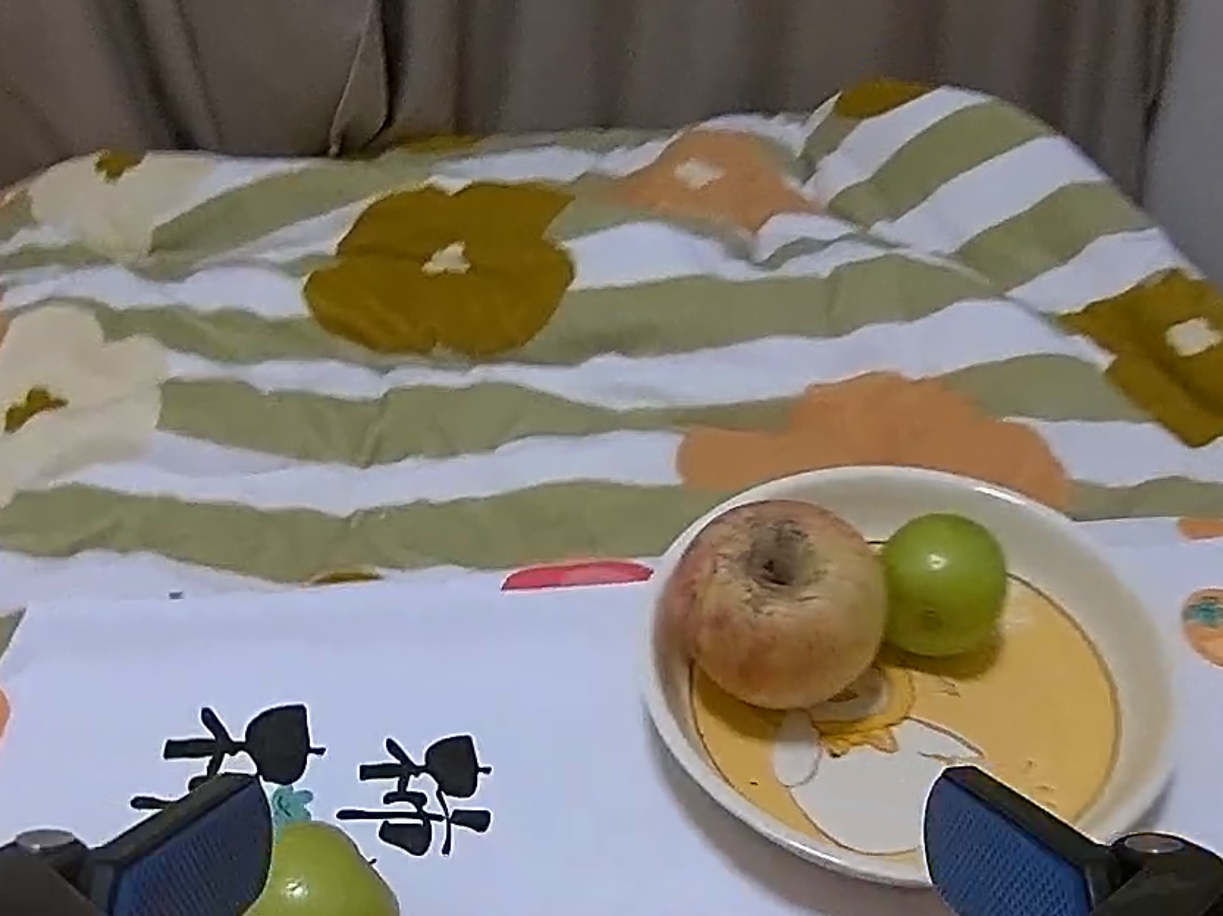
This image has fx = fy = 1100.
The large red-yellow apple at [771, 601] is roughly 0.072 m across.
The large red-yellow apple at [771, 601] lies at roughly 0.352 m from the camera.
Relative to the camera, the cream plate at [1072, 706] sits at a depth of 0.380 m.
